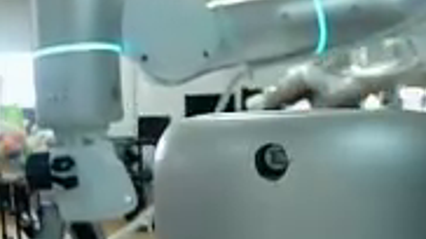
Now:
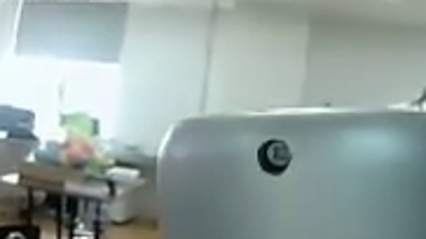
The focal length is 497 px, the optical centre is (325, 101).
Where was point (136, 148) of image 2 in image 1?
hidden
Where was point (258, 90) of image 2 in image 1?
hidden
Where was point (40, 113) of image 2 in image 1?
out of view
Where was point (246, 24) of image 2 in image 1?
out of view
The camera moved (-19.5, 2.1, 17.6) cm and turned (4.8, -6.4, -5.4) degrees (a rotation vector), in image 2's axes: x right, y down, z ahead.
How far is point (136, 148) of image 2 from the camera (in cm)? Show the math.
Same point in image 1: hidden, so can't triangulate
Estimated depth ≈ 480.6 cm
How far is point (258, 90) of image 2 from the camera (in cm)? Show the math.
Same point in image 1: hidden, so can't triangulate
Estimated depth ≈ 494.9 cm
